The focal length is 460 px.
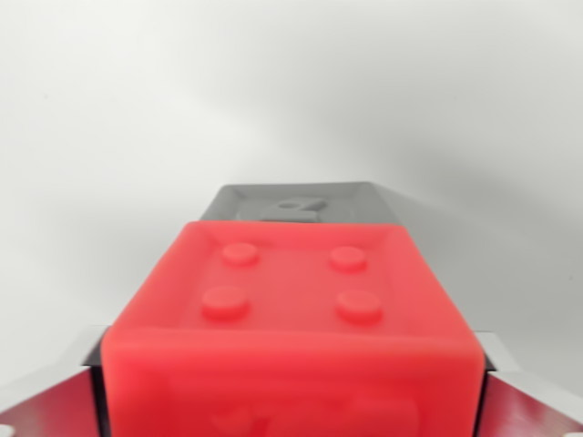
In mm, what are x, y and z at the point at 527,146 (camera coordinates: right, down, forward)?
(80, -26, 163)

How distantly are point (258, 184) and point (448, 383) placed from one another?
0.363 ft

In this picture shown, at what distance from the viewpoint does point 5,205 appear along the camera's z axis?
0.171 m

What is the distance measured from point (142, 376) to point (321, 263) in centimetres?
4.0

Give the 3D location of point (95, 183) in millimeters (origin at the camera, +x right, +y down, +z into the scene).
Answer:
(-74, -13, 168)

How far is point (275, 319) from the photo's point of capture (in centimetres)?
7.5

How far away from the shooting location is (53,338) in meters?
0.186

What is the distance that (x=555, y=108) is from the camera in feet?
0.521

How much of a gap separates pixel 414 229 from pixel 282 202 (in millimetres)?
55

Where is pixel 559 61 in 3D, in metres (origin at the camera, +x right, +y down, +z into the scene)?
(0.087, -0.053, 0.155)

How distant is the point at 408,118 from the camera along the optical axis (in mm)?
160

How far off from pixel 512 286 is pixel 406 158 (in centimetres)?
6.5

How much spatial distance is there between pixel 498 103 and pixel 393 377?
123 mm

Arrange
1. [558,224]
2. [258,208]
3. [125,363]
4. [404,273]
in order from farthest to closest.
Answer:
[558,224] > [258,208] > [404,273] > [125,363]

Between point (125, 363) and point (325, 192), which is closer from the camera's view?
point (125, 363)

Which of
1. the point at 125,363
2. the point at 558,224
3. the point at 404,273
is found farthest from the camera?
the point at 558,224

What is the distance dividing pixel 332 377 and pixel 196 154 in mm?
115

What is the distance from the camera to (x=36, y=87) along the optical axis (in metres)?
0.159

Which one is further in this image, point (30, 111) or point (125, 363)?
point (30, 111)

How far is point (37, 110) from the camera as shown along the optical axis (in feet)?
0.529

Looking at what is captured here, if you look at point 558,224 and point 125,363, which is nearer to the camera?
point 125,363

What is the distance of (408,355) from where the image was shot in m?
0.068

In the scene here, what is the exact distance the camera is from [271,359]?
6.7 centimetres
